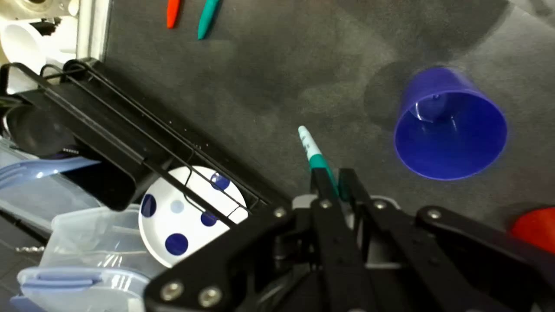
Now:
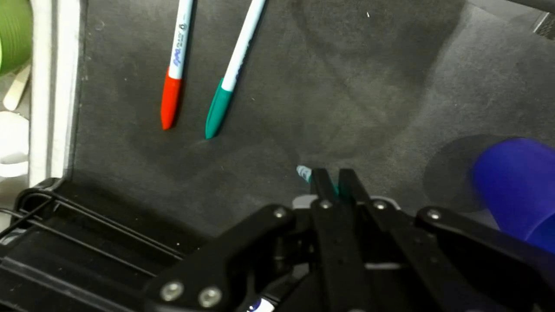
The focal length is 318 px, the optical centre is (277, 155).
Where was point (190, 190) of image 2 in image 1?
[186, 84]
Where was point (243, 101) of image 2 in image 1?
[226, 10]
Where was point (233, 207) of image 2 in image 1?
[217, 104]
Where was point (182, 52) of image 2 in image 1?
out of view
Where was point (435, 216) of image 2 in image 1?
on the gripper
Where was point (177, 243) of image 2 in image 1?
[170, 121]
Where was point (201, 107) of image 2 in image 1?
[197, 12]
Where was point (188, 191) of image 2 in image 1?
[185, 85]
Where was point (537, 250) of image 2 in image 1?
on the gripper
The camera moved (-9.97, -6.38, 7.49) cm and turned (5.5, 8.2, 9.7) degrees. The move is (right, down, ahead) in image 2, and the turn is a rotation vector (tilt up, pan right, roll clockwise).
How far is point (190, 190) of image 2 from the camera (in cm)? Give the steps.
Same point in image 1: (186, 84)
Lens distortion: small
With the camera's turn undone = (186, 84) rotated by (-5.5, -8.2, -9.7) degrees = (127, 133)
Parallax in x = 127 - 190 = -63 px
Pixels from centre = 127 - 277 = -150 px
Depth = (focal length * move right - pixels from centre * move ahead) / parallax = (318 * (-9.97) - (-150) * 7.49) / (-63) = (-3170.46 - (-1123.5)) / (-63) = -2046.96 / (-63) = 32.5 cm
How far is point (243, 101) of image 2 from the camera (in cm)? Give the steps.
Same point in image 1: (226, 10)
Lens distortion: small
With the camera's turn undone = (226, 10) rotated by (-5.5, -8.2, -9.7) degrees = (159, 55)
Parallax in x = 159 - 243 = -84 px
Pixels from centre = 159 - 277 = -118 px
Depth = (focal length * move right - pixels from centre * move ahead) / parallax = (318 * (-9.97) - (-118) * 7.49) / (-84) = (-3170.46 - (-883.82)) / (-84) = -2286.64 / (-84) = 27.2 cm
